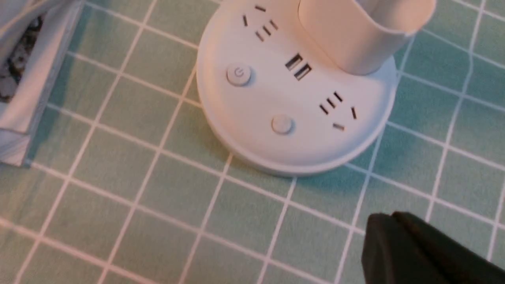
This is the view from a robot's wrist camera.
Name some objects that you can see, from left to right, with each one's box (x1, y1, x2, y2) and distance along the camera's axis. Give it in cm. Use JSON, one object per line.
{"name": "white tray", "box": [0, 0, 84, 166], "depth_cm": 23.8}
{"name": "white round electronic device", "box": [197, 0, 397, 176], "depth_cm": 22.9}

